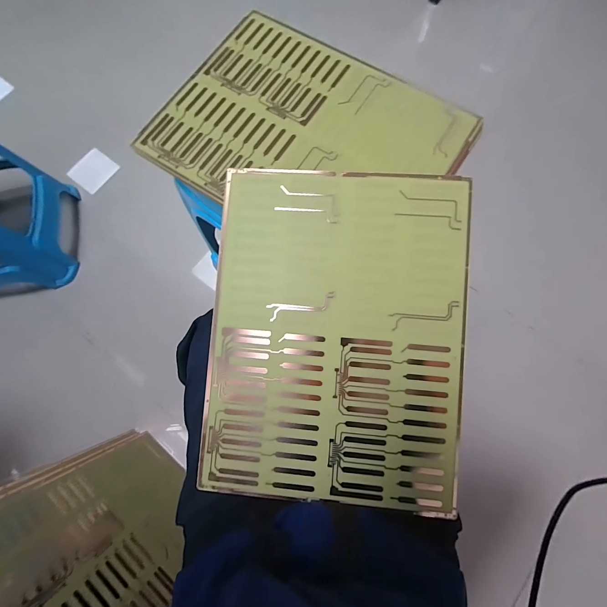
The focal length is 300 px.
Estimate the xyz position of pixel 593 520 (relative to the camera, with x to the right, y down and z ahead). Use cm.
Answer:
(71.4, 53.5, 73.3)

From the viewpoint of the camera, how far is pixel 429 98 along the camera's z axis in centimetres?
46.0

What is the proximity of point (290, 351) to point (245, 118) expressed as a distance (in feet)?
1.204

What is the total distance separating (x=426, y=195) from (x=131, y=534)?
2.494 feet

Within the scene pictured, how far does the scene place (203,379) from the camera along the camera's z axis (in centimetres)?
40.0

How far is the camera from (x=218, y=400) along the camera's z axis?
39.6cm

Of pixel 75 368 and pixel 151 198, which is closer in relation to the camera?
pixel 75 368

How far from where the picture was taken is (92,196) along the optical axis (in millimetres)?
1067

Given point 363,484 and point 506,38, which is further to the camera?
point 506,38

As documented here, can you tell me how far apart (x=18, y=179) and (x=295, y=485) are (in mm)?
1433

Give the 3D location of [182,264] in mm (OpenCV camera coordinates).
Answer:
(-687, -219, 1687)

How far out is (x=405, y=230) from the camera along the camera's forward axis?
39.1 cm

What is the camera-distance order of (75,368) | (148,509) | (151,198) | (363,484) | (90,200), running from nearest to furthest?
(363,484)
(148,509)
(90,200)
(75,368)
(151,198)

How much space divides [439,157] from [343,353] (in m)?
0.320

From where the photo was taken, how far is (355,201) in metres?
0.400

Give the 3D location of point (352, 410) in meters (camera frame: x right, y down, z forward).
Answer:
(0.064, 0.139, 0.384)

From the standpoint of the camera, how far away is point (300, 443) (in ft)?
1.267

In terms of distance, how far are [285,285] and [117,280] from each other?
126.2cm

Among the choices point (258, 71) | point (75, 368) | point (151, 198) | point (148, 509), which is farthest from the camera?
point (151, 198)

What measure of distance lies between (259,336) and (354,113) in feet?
1.210

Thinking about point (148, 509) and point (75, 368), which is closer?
point (148, 509)

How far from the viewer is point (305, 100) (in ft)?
1.546

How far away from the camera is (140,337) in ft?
5.284
